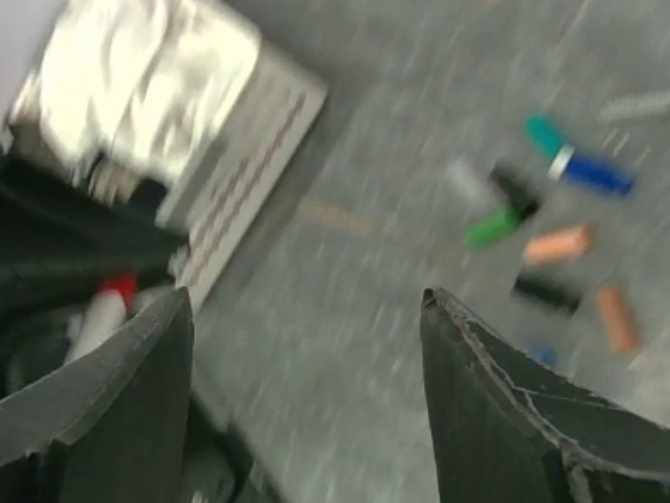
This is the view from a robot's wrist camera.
The camera sees the surface at [485, 382] at a depth of 97 mm.
Looking through the camera, the surface at [495, 210] is about 414 mm away.
Of the surface at [36, 103] and the surface at [534, 304], the more distant from the viewpoint is the surface at [36, 103].
From the lens, the surface at [541, 210] is about 404 mm away.
Along the camera's viewing axis, the surface at [527, 314] is 397 mm out.
